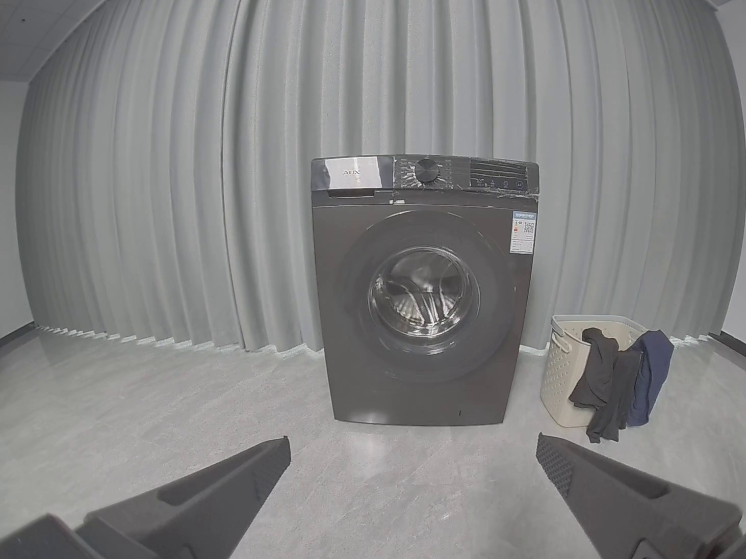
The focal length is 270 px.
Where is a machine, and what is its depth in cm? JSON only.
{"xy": [423, 243], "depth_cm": 64.4}
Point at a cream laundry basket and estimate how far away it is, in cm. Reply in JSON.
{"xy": [569, 352], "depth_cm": 77.9}
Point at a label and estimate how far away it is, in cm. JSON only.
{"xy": [525, 222], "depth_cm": 63.3}
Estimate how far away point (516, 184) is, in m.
0.598
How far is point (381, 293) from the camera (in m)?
0.715
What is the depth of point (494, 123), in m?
1.042
